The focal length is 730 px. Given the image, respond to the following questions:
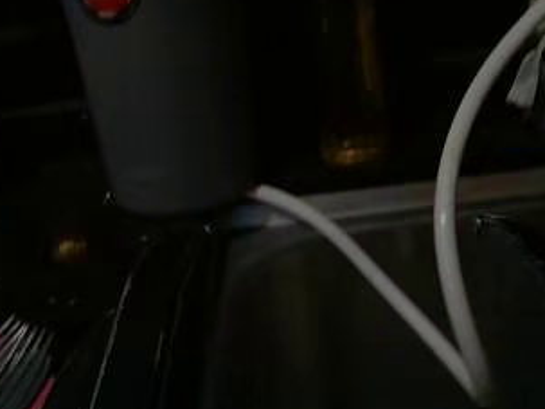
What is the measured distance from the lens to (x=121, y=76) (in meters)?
0.467

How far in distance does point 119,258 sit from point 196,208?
0.220 ft

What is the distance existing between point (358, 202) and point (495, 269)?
436 millimetres

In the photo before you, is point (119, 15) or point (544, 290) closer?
point (544, 290)

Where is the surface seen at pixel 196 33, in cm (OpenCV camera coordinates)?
(-4.7, -10.9, 45.7)

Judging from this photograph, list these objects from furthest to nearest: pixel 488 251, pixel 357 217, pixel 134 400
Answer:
pixel 357 217
pixel 488 251
pixel 134 400

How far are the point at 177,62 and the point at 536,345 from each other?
0.401 metres

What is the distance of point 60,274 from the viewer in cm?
45.7

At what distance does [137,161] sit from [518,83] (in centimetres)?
28.0

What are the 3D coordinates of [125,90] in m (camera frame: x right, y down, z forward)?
(-0.095, -0.074, 0.472)

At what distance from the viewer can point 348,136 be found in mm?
553

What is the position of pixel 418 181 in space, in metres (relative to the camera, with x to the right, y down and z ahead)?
(0.107, -0.018, 0.535)

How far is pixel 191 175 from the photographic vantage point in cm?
49.6

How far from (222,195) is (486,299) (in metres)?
0.416

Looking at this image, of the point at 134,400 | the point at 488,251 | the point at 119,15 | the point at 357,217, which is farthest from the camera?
the point at 357,217

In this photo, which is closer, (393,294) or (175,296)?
(175,296)

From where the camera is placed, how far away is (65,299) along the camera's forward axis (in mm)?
424

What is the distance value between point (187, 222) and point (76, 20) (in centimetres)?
15.3

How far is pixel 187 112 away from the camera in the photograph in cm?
47.7

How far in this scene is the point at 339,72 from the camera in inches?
20.81

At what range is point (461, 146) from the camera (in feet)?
1.272

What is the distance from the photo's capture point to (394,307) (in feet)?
1.634
